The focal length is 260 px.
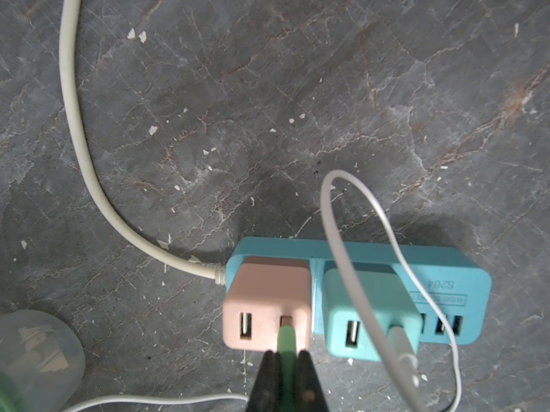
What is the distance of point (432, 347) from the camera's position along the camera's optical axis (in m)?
0.19

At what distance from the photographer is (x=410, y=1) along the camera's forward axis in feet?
0.49

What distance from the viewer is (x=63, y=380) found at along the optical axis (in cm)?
20.5

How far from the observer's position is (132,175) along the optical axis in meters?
0.19

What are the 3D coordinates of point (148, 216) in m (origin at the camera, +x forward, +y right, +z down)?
(0.196, -0.091, 0.008)

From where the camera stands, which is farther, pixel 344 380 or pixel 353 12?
pixel 344 380

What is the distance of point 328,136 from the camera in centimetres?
17.0

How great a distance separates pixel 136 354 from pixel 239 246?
0.453ft

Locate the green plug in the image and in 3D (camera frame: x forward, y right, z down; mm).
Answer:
[287,337], at (96, 5, 46)

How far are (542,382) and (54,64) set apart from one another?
1.346 ft

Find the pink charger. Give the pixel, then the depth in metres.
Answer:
[266,295], 0.123 metres

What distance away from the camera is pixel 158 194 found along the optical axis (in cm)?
19.2

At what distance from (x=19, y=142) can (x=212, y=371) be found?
0.697 feet

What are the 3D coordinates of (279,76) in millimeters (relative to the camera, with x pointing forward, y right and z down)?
(167, 3, -76)

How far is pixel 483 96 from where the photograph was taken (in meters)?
0.15

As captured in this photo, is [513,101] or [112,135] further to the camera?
[112,135]

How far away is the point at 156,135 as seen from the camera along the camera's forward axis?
0.18m

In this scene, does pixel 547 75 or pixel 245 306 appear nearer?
pixel 245 306

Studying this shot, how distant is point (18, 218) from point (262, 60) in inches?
8.28
